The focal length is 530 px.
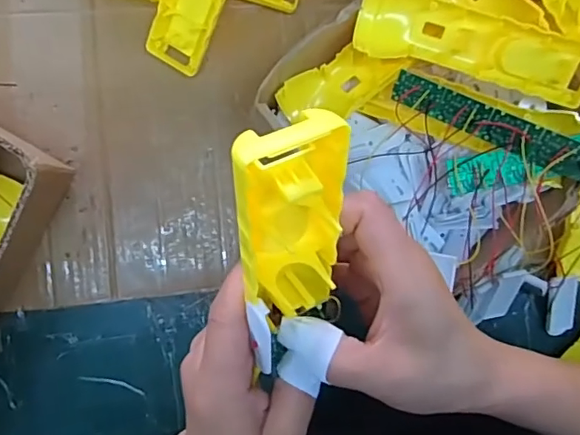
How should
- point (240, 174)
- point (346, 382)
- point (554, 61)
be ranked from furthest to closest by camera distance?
point (554, 61) → point (346, 382) → point (240, 174)

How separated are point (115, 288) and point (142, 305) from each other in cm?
2.4

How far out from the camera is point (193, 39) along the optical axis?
1.301ft

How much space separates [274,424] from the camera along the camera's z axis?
0.801 feet

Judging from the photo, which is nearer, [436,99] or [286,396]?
[286,396]

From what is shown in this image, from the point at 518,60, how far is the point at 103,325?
361 millimetres

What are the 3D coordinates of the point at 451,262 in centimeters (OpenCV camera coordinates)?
(11.2, 3.1, 36.5)

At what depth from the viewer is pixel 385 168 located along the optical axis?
1.354 feet

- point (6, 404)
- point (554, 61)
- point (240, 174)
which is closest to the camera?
point (240, 174)

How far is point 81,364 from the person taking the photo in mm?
408

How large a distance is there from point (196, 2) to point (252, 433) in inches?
11.76

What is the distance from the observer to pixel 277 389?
0.25m

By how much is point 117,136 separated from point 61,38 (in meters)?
0.09

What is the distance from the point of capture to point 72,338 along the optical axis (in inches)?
16.01

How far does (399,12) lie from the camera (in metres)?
0.36

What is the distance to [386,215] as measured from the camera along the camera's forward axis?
235 millimetres

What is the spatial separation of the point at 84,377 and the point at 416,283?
11.67 inches

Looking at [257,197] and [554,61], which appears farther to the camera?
[554,61]

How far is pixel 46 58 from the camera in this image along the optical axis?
1.344 feet

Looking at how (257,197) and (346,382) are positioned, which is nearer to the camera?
(257,197)

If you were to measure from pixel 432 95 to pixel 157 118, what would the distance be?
0.21m

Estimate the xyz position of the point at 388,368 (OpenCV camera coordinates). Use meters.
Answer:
(0.043, 0.065, 0.227)

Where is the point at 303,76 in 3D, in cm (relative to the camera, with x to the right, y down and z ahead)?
(1.0, -10.2, 38.4)
